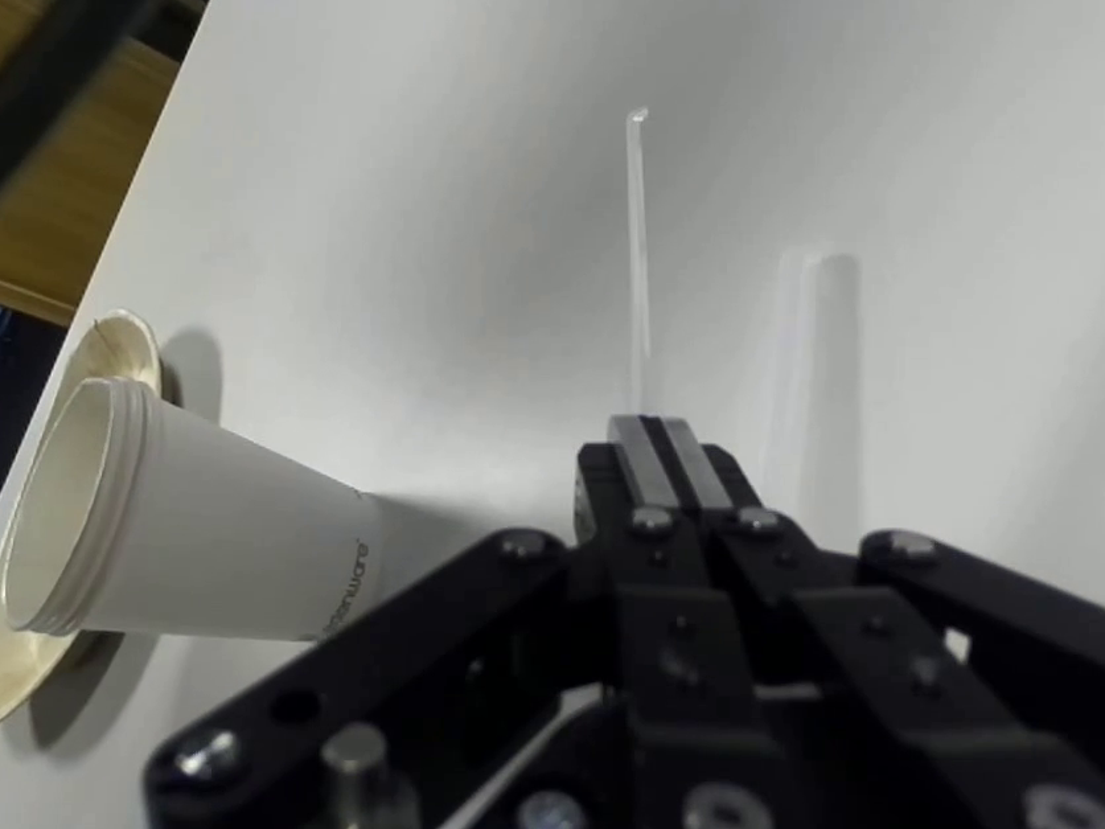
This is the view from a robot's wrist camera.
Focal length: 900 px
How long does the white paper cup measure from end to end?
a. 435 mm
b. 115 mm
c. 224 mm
b
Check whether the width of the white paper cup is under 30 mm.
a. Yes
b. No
b
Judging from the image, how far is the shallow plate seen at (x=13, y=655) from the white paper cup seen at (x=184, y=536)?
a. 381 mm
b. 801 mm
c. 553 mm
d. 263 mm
a
